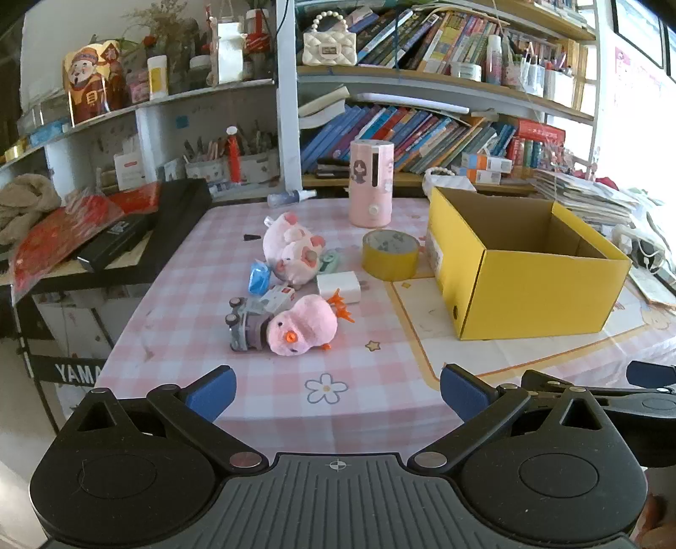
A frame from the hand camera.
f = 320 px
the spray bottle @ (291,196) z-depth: 27.6 in
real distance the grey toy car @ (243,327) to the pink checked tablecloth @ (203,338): 2.9 in
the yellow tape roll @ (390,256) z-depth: 16.9 in
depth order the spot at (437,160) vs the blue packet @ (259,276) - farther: the spot at (437,160)
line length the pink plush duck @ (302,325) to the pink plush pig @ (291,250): 5.1 in
